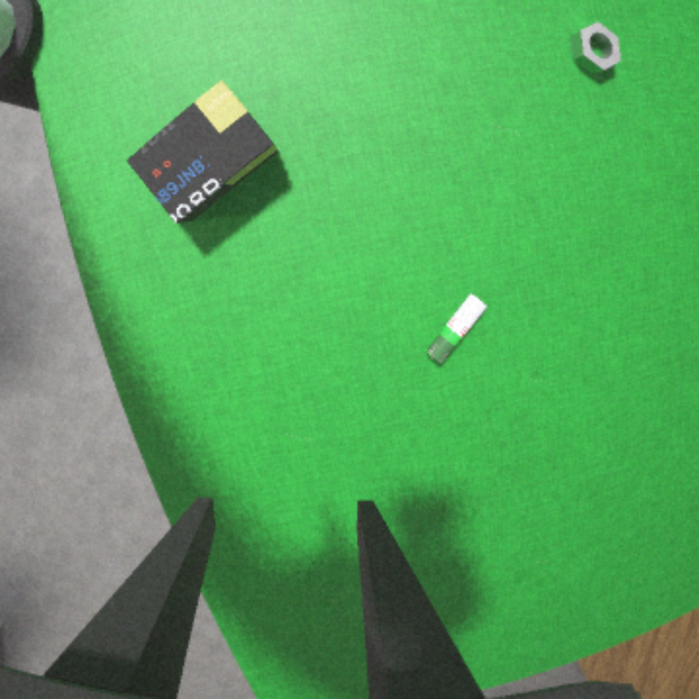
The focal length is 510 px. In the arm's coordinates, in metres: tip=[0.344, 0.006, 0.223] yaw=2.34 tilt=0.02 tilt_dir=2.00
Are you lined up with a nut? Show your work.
Nut: at (604, 45)
Where the gripper would land: (299, 330)
Offset right in the image ≈ 0.222 m
Offset up in the image ≈ 0.215 m
Image right, in the arm's axes = (cos(yaw), sin(yaw)) = (cos(2.34), sin(2.34)) = (-0.696, 0.718)
Image up, in the arm's axes = (-sin(yaw), cos(yaw)) = (-0.718, -0.696)
Move = offset right × image right + offset up × image up = 0.222 × (-0.696, 0.718) + 0.215 × (-0.718, -0.696) = (-0.309, 0.010) m
Target = tip + move = (0.344, 0.006) + (-0.309, 0.010) = (0.035, 0.016) m
Distance to move = √((-0.309)² + 0.010²) = 0.309 m
Lined up (within 0.02 m)? 0.309 ≥ 0.02, so no
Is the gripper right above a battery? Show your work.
Battery: at (455, 329)
Where the gripper would land: (299, 330)
Offset right in the image ≈ 0.105 m
Offset up in the image ≈ 0.004 m
Image right, in the arm's axes = (cos(yaw), sin(yaw)) = (cos(2.34), sin(2.34)) = (-0.696, 0.718)
Image up, in the arm's axes = (-sin(yaw), cos(yaw)) = (-0.718, -0.696)
Move = offset right × image right + offset up × image up = 0.105 × (-0.696, 0.718) + 0.004 × (-0.718, -0.696) = (-0.076, 0.073) m
Target = tip + move = (0.344, 0.006) + (-0.076, 0.073) = (0.268, 0.079) m
Distance to move = √((-0.076)² + 0.073²) = 0.105 m
Lined up (within 0.02 m)? 0.105 ≥ 0.02, so no
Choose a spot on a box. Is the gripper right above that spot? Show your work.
Box: at (202, 154)
Where the gripper would land: (299, 330)
Offset right in the image ≈ -0.052 m
Offset up in the image ≈ 0.116 m
Image right, in the arm's axes = (cos(yaw), sin(yaw)) = (cos(2.34), sin(2.34)) = (-0.696, 0.718)
Image up, in the arm's axes = (-sin(yaw), cos(yaw)) = (-0.718, -0.696)
Move = offset right × image right + offset up × image up = -0.052 × (-0.696, 0.718) + 0.116 × (-0.718, -0.696) = (-0.047, -0.118) m
Target = tip + move = (0.344, 0.006) + (-0.047, -0.118) = (0.297, -0.112) m
Distance to move = √((-0.047)² + (-0.118)²) = 0.127 m
Lined up (within 0.02 m)? 0.127 ≥ 0.02, so no
